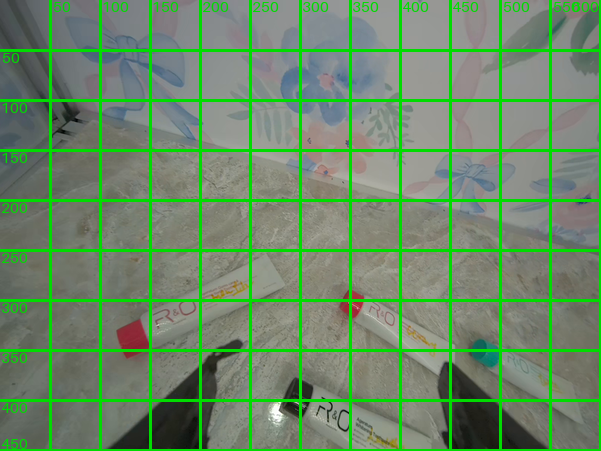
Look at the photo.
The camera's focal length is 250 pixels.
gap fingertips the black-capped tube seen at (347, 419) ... 7.1 in
